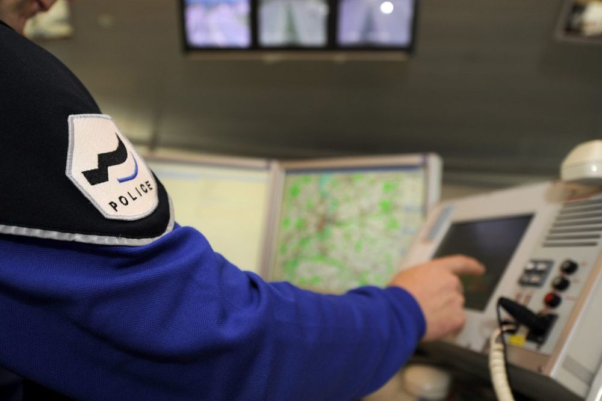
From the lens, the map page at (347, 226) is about 136.9 centimeters away.
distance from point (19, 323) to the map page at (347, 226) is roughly 90.4 centimeters
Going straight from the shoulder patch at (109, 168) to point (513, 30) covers 107.6 centimeters.
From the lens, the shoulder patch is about 54.2 centimeters away.
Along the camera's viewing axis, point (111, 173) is 54.1 centimeters out.
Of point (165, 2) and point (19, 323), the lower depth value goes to point (19, 323).
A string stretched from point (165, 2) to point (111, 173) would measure 99.0 centimeters.
